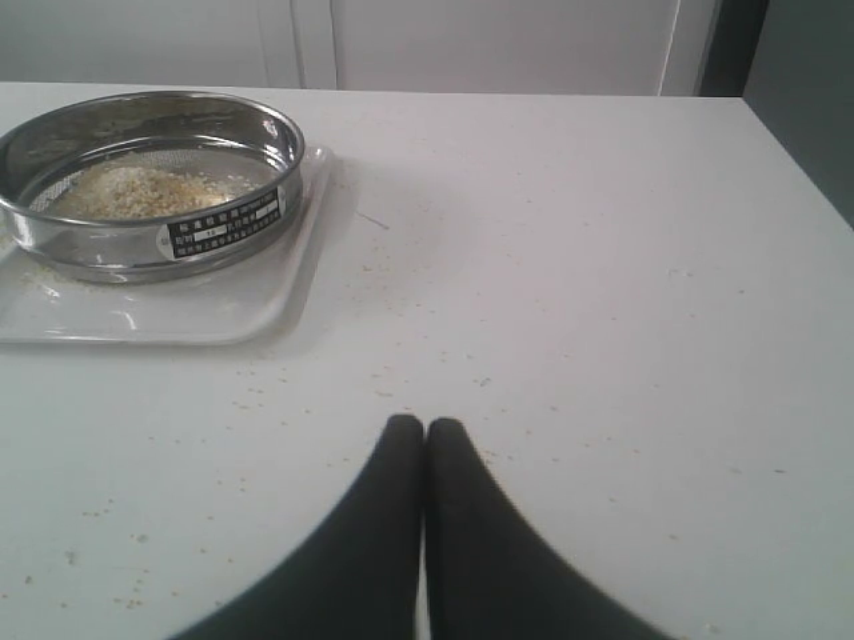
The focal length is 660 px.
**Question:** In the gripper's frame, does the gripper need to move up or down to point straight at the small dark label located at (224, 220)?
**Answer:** down

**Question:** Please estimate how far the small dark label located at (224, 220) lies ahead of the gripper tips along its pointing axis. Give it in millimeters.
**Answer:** 304 mm

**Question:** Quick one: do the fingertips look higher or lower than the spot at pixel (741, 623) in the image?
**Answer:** higher

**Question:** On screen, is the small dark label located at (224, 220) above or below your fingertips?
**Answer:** above

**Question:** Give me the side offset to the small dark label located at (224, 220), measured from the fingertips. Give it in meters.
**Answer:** 0.122 m to the left

